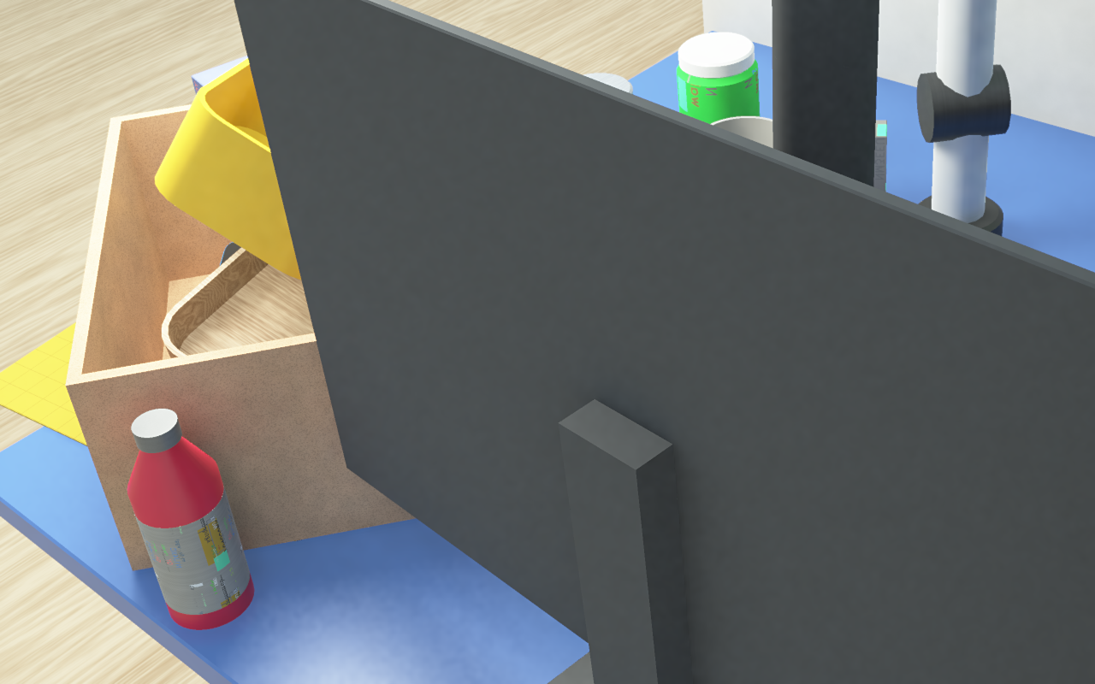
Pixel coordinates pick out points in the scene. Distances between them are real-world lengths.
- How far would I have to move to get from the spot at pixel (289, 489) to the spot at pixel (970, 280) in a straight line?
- 669 millimetres
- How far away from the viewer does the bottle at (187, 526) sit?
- 1040 millimetres
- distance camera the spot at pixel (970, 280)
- 563 millimetres
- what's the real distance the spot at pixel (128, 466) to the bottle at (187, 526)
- 85 millimetres
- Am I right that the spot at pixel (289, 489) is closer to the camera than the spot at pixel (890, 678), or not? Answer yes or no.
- no
